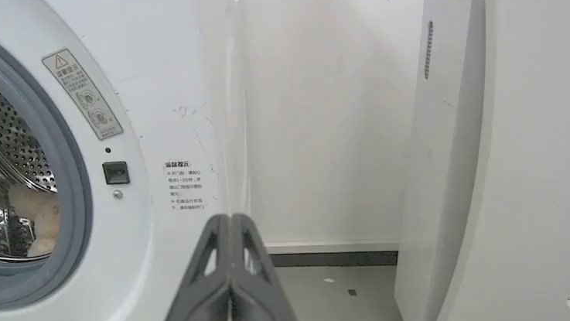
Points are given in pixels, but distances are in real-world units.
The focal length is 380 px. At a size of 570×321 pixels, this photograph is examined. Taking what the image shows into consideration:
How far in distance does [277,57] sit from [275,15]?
0.255ft

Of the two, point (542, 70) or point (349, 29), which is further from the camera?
point (349, 29)

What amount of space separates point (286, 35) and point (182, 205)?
55.5 cm

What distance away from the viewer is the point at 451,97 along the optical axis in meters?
0.543

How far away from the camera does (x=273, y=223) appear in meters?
0.953

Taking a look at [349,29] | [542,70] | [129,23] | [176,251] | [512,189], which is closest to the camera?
[129,23]

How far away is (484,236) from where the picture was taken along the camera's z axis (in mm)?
541

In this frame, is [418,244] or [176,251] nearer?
[176,251]

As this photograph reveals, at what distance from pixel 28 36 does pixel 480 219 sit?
55.0 cm

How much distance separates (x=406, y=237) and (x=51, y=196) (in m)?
0.644

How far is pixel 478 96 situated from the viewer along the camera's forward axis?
0.514 metres

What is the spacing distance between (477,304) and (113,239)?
1.736 ft

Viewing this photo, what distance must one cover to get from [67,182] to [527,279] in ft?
2.011

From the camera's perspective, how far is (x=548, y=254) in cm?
55.5

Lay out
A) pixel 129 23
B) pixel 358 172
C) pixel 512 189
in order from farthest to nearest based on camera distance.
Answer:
pixel 358 172 → pixel 512 189 → pixel 129 23

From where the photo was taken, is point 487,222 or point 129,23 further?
point 487,222

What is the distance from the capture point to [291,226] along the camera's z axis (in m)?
0.957

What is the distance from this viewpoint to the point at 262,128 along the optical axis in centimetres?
86.5

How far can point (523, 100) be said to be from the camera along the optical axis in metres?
0.478

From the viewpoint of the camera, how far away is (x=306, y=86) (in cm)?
83.7

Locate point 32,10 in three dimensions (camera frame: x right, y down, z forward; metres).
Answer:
(-0.200, -0.121, 0.288)

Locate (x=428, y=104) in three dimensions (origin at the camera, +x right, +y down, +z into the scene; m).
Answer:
(0.212, -0.082, 0.627)

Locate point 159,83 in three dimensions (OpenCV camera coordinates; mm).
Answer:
(-98, -60, 296)
